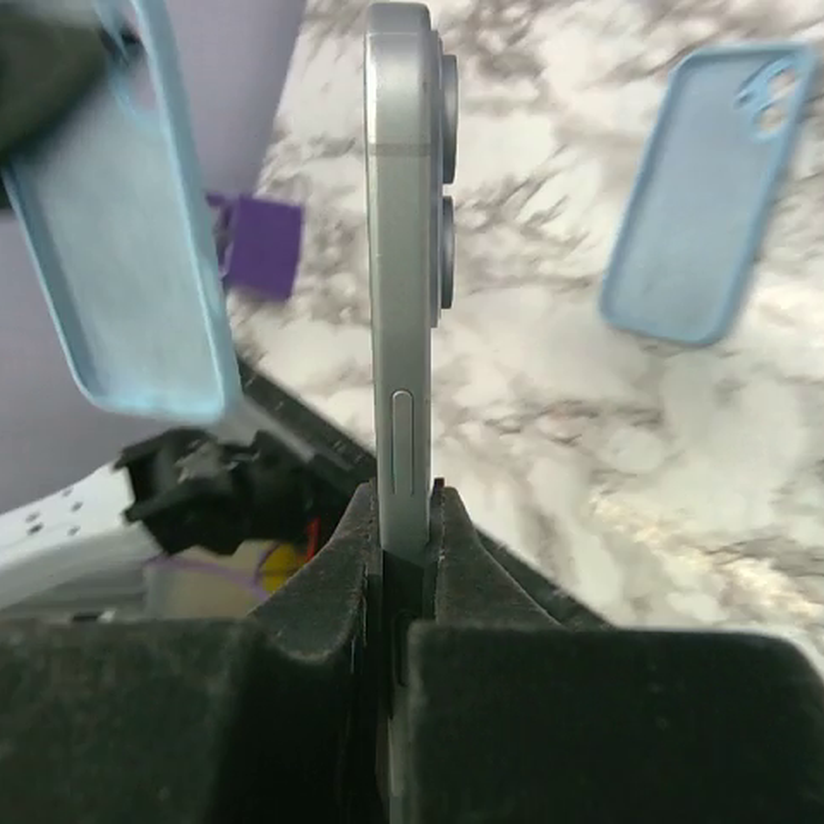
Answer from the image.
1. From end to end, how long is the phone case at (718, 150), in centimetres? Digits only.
15.4
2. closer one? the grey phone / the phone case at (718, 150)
grey phone
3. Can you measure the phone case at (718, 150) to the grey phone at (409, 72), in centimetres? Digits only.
32.3
